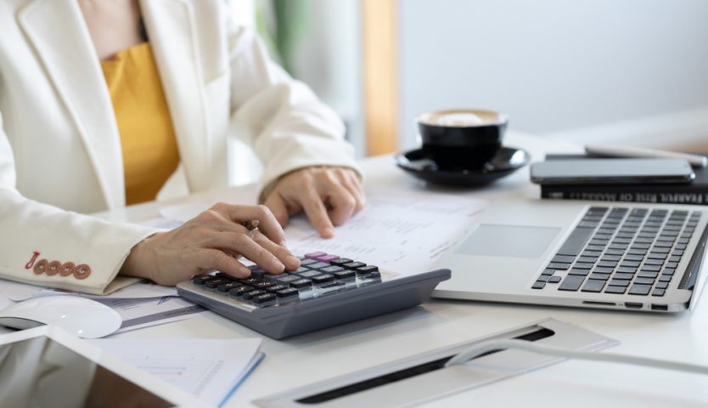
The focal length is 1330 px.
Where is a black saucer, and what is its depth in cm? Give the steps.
Location: (460, 171)
Edge pixels: (401, 167), (528, 162)
Apparent span = √((528 - 401)² + (167 - 162)²) = 127 px
True span ≈ 13.5 cm
Depth = focal length × true span / apparent span = 1330 × 13.5 / 127 = 141.4 cm
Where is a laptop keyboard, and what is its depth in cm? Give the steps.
Location: (621, 251)
Edge pixels: (533, 283), (694, 230)
Apparent span = √((694 - 533)² + (283 - 230)²) = 169 px
True span ≈ 14.3 cm
Depth = focal length × true span / apparent span = 1330 × 14.3 / 169 = 112.5 cm
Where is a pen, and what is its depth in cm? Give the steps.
Location: (645, 154)
Edge pixels: (585, 147), (707, 160)
Apparent span = √((707 - 585)² + (160 - 147)²) = 123 px
True span ≈ 13.0 cm
Depth = focal length × true span / apparent span = 1330 × 13.0 / 123 = 140.6 cm
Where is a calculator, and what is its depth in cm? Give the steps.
Location: (310, 295)
Edge pixels: (180, 295), (447, 277)
Apparent span = √((447 - 180)² + (295 - 277)²) = 268 px
True span ≈ 20.7 cm
Depth = focal length × true span / apparent span = 1330 × 20.7 / 268 = 102.7 cm
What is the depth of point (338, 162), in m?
1.362
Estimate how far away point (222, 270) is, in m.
1.071
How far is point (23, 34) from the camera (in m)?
1.354
